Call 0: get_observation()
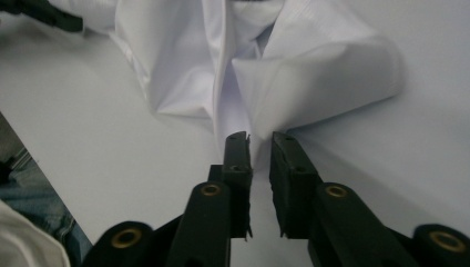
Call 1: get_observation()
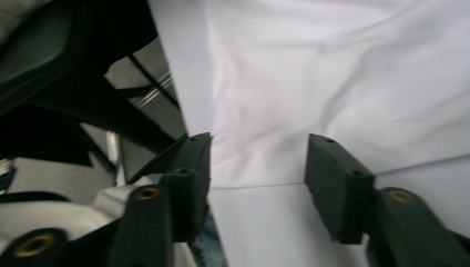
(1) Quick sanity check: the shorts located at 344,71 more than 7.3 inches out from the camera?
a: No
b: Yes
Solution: a
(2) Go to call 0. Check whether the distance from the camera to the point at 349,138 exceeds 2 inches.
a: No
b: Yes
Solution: b
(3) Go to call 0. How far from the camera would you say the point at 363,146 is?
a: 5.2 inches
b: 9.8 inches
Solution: a
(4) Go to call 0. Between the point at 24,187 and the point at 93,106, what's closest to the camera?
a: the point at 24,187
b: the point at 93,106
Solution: b
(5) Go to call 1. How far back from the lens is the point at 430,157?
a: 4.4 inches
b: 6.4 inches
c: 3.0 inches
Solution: a
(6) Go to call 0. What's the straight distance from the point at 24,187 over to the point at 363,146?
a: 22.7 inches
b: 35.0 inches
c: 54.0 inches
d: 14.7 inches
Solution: d
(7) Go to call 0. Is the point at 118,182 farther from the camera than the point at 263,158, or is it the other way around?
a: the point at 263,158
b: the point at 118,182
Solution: b
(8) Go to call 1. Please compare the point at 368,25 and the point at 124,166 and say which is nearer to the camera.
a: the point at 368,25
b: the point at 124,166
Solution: a
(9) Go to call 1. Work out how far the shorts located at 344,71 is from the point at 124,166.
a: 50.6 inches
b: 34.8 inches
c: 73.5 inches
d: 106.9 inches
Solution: a
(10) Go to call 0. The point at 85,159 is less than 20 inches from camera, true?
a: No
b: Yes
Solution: b
